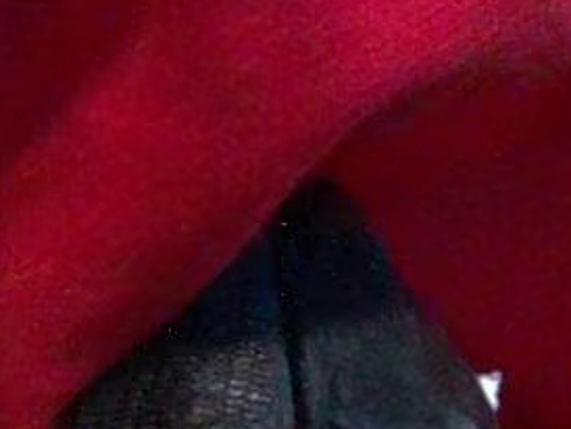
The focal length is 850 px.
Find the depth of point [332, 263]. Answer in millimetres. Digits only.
70

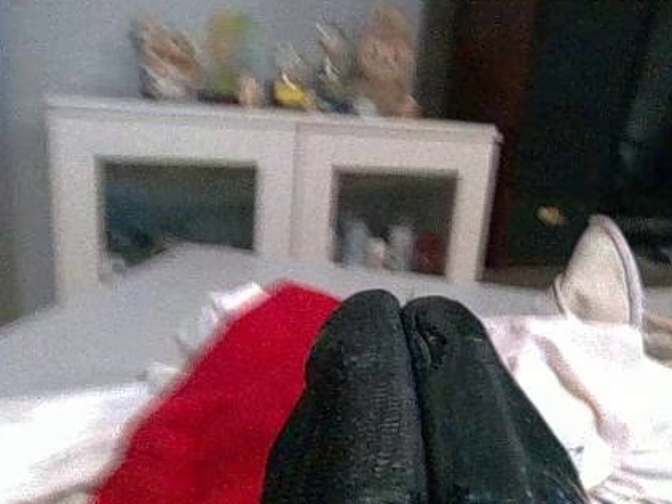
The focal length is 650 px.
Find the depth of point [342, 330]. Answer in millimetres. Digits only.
80

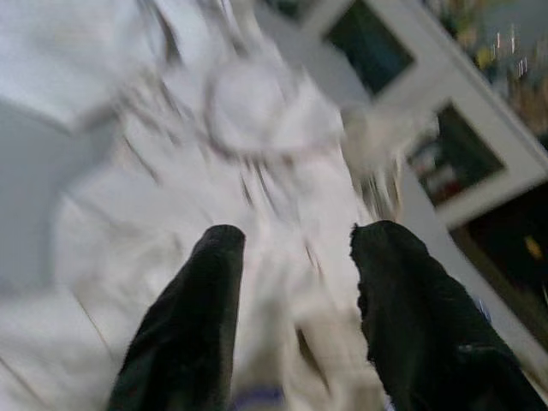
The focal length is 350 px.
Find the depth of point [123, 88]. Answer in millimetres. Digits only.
265

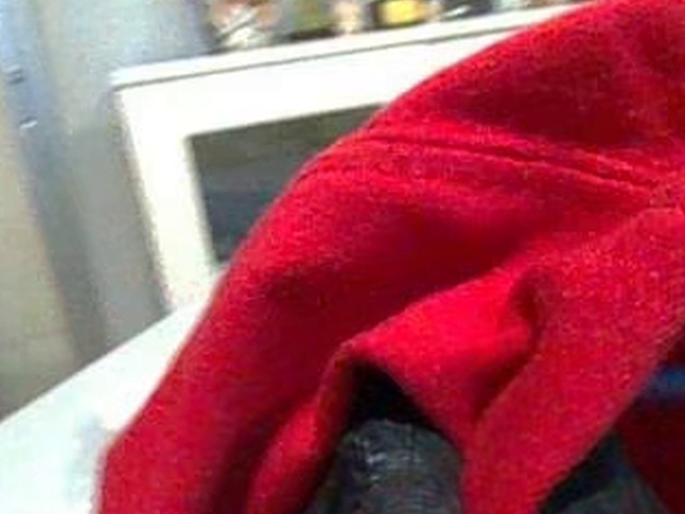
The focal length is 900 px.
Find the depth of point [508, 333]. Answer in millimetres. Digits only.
74

